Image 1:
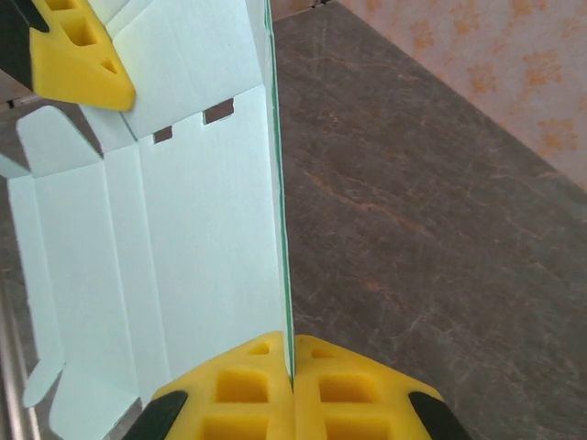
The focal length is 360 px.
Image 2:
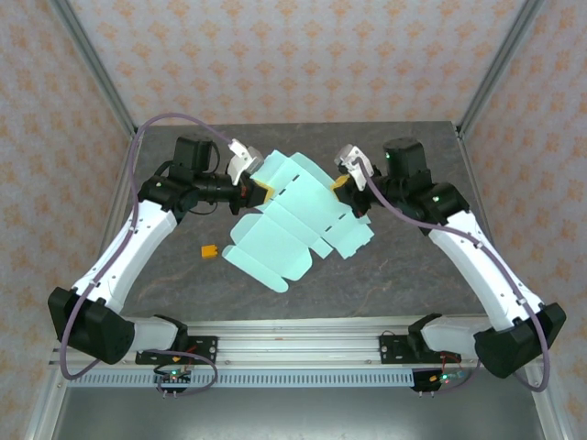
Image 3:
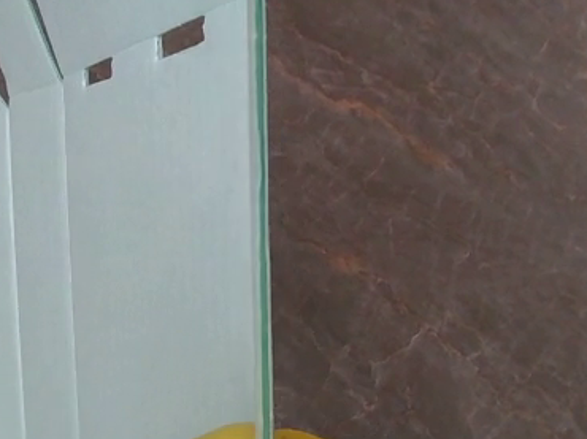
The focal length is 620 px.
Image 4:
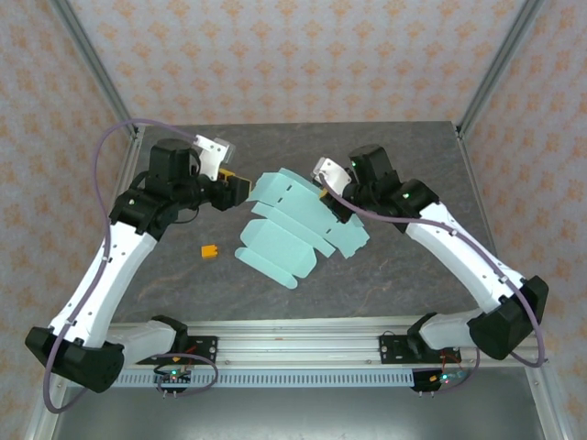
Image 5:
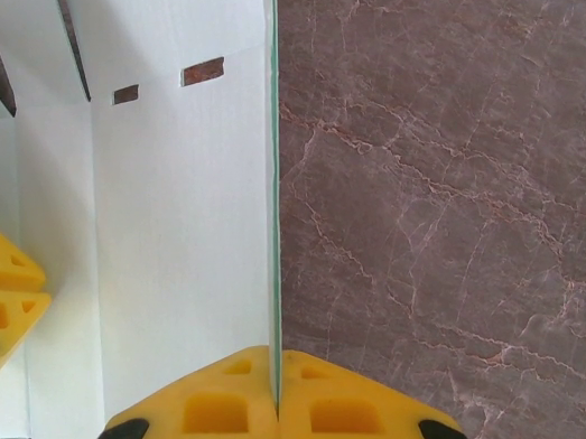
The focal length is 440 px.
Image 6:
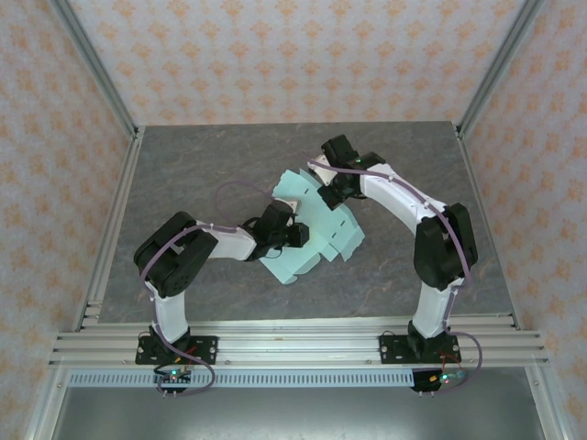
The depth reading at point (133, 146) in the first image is 17.2 cm.
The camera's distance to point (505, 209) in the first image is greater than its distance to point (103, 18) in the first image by 33.4 cm.
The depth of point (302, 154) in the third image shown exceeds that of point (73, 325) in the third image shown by 23.5 cm.
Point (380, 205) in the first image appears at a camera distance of 47.9 cm.
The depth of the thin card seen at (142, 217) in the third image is 13.7 cm.
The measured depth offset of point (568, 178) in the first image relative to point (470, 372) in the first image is 14.2 cm.
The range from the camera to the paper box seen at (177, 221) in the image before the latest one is 15.0 cm.
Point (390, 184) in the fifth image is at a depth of 20.3 cm.
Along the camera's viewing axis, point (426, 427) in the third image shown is 35.5 cm out.
